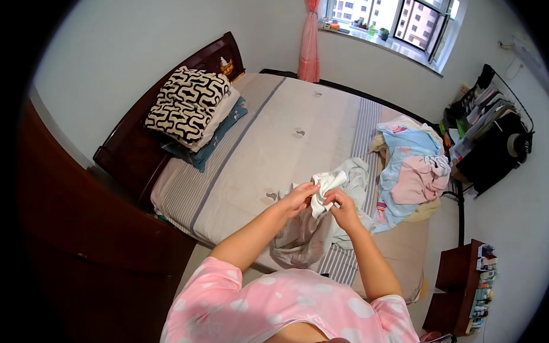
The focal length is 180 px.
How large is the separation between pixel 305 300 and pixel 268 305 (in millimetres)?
69

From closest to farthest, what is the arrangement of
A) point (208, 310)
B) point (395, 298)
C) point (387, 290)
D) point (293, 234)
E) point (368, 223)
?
point (208, 310)
point (395, 298)
point (387, 290)
point (293, 234)
point (368, 223)

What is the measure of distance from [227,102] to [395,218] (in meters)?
1.464

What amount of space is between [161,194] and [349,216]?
4.604ft

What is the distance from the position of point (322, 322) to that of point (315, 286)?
3.91 inches

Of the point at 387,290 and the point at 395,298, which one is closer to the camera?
the point at 395,298

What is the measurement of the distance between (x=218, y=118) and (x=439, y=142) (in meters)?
1.645

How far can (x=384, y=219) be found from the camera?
1029 millimetres

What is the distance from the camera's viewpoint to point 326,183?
52.1 cm

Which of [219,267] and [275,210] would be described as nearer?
[219,267]

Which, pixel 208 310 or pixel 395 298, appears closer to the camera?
pixel 208 310

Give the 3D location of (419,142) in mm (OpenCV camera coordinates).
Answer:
(968, -213, 932)

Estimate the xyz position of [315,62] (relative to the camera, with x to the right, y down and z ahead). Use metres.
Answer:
(0.529, -1.504, 2.128)

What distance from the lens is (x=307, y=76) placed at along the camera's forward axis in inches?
87.25

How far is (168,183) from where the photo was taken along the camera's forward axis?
1323 mm

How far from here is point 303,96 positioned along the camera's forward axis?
5.629ft

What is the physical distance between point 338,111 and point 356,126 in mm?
240

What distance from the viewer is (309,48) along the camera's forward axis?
195.4 centimetres

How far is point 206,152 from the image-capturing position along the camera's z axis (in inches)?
54.19

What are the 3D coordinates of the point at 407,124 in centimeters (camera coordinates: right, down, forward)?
(101.1, -38.1, 108.7)

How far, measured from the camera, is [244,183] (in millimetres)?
1273

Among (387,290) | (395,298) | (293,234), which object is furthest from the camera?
(293,234)

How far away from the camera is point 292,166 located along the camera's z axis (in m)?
1.317
